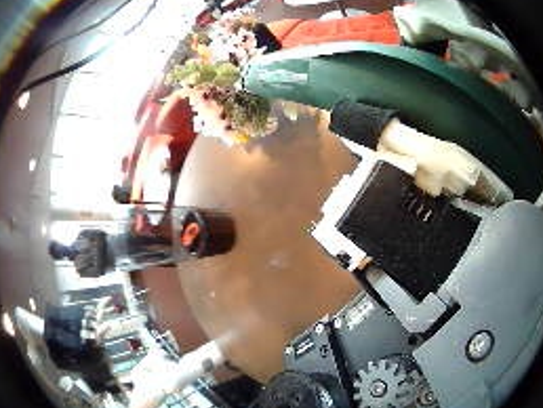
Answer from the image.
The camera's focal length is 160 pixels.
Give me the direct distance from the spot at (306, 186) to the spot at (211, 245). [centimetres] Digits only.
22.7

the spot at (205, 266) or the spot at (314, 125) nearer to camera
spot at (314, 125)

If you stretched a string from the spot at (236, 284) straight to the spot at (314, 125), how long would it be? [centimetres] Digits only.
39.8

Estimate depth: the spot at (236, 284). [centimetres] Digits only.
36.1

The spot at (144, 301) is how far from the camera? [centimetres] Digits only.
328.4

